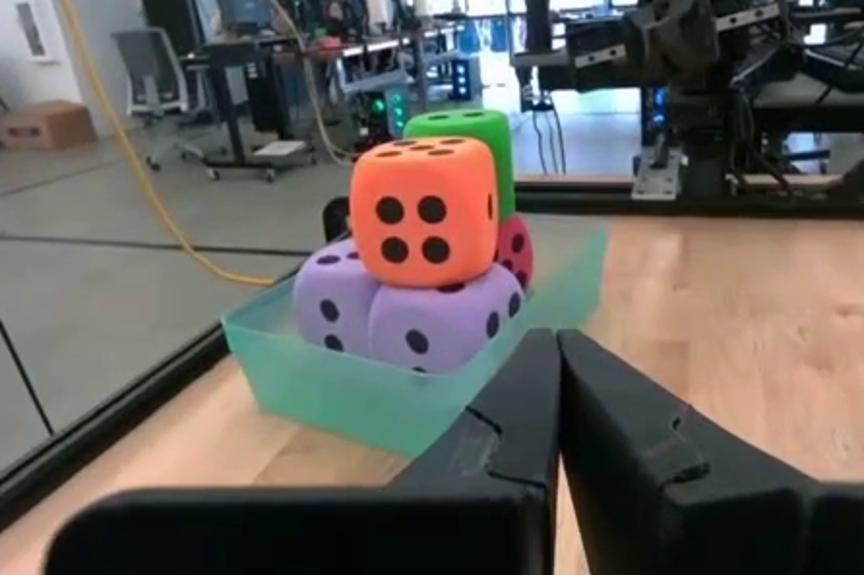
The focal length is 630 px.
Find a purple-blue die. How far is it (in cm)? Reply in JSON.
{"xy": [436, 324], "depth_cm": 37.5}
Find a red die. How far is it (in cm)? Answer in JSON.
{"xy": [518, 235], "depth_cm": 50.4}
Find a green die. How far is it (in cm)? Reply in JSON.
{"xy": [479, 124], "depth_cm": 45.4}
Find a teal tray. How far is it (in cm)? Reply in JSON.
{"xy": [388, 407], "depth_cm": 36.0}
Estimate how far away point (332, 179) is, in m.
4.184
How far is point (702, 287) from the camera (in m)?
0.547
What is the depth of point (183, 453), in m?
0.388
